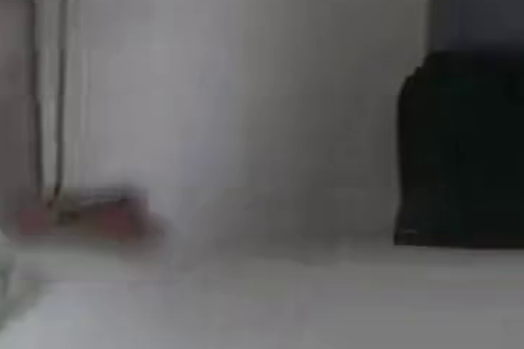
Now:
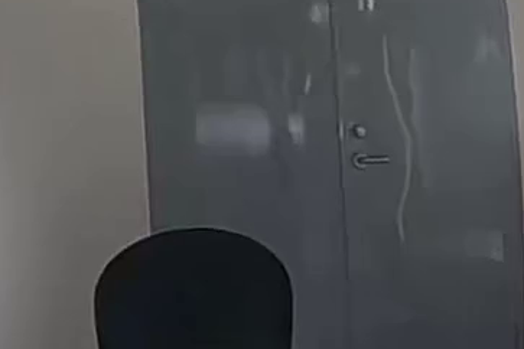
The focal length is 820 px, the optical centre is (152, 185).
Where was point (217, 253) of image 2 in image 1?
[515, 76]
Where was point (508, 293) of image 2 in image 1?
out of view
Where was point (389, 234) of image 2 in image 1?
out of view
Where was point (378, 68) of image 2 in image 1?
out of view
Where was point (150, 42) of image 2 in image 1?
out of view
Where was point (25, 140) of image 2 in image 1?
out of view
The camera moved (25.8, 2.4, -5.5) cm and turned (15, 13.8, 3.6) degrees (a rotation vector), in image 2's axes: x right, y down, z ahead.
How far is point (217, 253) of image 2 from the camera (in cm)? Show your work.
In image 1: (515, 76)
Lens distortion: too large to triangulate
Depth ≈ 203.9 cm
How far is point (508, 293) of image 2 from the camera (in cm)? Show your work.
In image 1: out of view, so can't triangulate
Depth ≈ 295.9 cm
